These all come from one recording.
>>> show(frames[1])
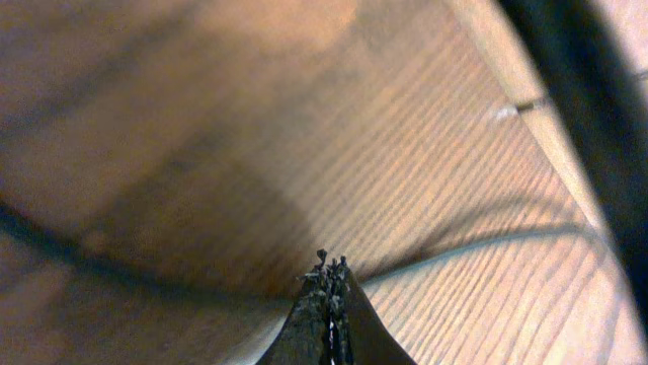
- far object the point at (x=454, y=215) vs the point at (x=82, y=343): The point at (x=454, y=215).
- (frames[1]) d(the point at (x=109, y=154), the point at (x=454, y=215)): 127 millimeters.
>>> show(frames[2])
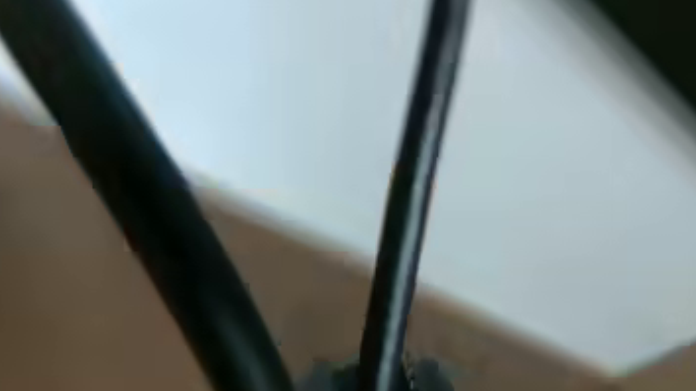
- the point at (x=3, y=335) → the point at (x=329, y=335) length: 322 millimeters.
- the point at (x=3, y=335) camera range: 469 millimeters.
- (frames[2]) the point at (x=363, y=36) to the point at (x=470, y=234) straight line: 324 millimeters.
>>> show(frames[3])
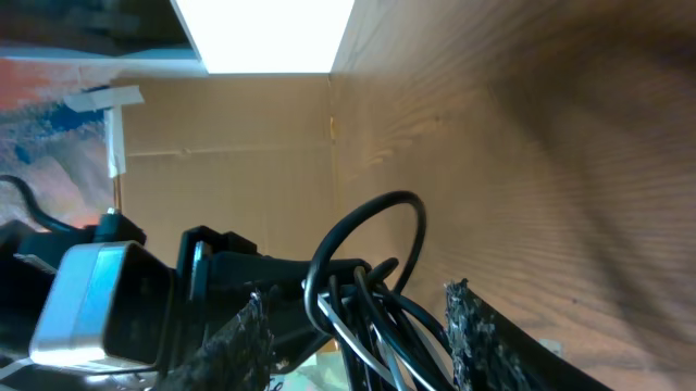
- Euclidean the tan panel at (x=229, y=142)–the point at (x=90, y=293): 914 millimeters.
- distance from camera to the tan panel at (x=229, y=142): 987 millimeters.
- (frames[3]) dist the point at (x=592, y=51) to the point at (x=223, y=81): 961 millimeters.
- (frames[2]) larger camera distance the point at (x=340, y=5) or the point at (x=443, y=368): The point at (x=443, y=368).
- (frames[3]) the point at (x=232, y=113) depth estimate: 993 millimeters.
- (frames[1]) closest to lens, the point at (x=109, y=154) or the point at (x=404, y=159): The point at (x=109, y=154).
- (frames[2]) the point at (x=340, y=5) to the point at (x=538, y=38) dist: 180 millimeters.
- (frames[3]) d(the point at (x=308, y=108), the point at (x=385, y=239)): 560 millimeters.
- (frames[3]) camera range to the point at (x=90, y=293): 121 millimeters.
